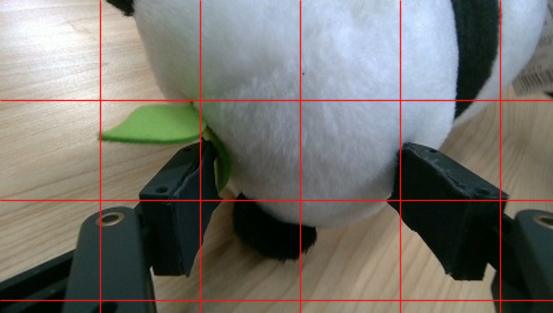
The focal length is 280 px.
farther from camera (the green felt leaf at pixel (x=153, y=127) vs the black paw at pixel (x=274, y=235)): the black paw
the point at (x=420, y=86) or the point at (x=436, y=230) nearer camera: the point at (x=436, y=230)
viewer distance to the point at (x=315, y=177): 0.101m
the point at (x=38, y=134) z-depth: 0.130m
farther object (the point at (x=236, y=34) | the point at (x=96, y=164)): the point at (x=96, y=164)
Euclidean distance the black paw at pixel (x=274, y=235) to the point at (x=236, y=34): 0.083m
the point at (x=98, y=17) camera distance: 0.201m
